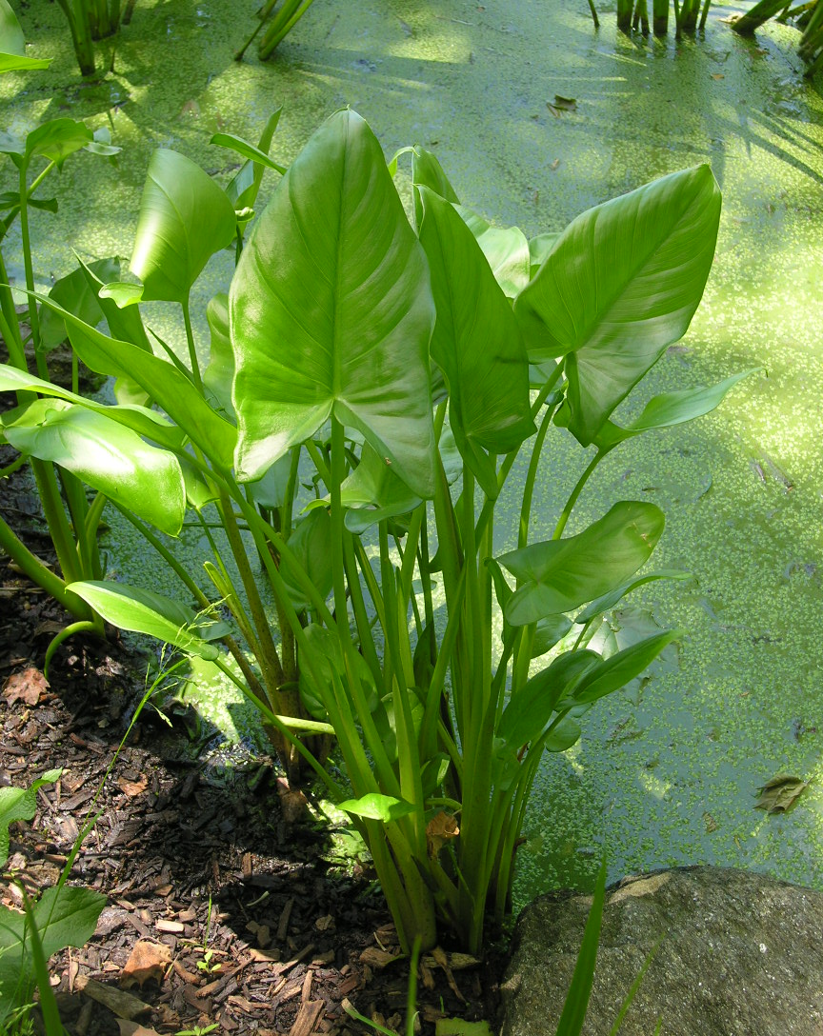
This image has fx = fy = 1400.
Tell me the distance between the camera and the large green leaf located at (x=335, y=309).
A. 513 millimetres
B. 326 millimetres
C. 207 millimetres
D. 810 millimetres
-> D
Which is at less depth: the wood chip located at (x=112, y=998) or the spot at (x=756, y=846)?
A. the spot at (x=756, y=846)
B. the wood chip located at (x=112, y=998)
-> B
Now find how far the large green leaf located at (x=335, y=309) is from the shaded leaf located at (x=150, y=615).
A. 460 millimetres
B. 256 millimetres
-> B
how far between the wood chip located at (x=112, y=998) and the spot at (x=250, y=356)
A. 999 millimetres
B. 506 millimetres
C. 711 millimetres
-> B
Find the distance between the shaded leaf located at (x=150, y=615) and the camera.
A. 1745 millimetres
B. 931 millimetres
C. 3271 millimetres
D. 6134 millimetres
-> B
